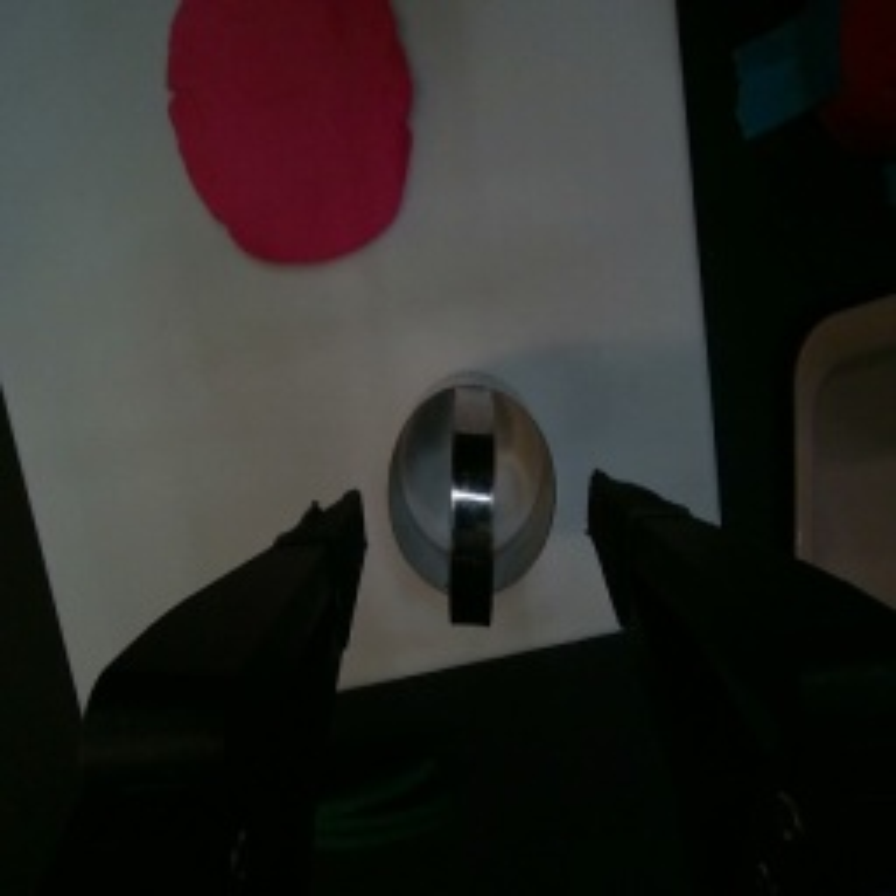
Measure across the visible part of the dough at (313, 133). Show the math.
Physical size ≈ 8.6 cm
Edge pixels: (176, 133), (411, 133)
Apparent size = 411 - 176 = 235 px
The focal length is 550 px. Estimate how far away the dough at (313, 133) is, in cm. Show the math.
Depth = focal length × physical size / apparent size = 550 × 8.6 / 235 = 20.1 cm
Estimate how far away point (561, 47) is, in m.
0.190
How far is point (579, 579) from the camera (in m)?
0.217
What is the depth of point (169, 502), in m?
0.219
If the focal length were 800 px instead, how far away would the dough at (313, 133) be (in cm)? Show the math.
Depth = focal length × physical size / apparent size = 800 × 8.6 / 235 = 29.3 cm
